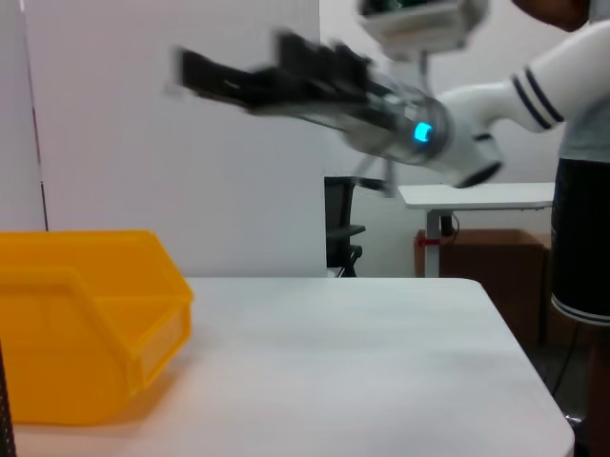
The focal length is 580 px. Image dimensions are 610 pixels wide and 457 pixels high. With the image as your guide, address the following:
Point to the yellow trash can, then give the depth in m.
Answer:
(87, 324), 0.391 m

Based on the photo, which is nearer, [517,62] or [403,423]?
[403,423]

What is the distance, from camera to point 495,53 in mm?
2596

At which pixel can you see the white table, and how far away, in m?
(362, 362), 0.518 m

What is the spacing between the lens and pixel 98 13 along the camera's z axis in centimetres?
79.4

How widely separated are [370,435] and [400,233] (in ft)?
8.010

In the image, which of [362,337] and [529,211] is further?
[529,211]

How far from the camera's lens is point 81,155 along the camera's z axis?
2.731ft

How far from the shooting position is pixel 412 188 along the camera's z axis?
2451 mm

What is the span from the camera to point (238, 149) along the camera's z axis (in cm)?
81.0

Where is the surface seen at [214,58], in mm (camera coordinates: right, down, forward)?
(-113, -234, 789)

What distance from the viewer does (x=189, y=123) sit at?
810mm

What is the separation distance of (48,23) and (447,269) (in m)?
1.986

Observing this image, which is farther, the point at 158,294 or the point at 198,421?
the point at 158,294

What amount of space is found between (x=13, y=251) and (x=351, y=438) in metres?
0.340

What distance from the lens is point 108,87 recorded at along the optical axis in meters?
0.811

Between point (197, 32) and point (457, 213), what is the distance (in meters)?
2.300

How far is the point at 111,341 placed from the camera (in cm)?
39.1

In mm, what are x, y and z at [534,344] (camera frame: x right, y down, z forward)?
(998, 480, 2484)
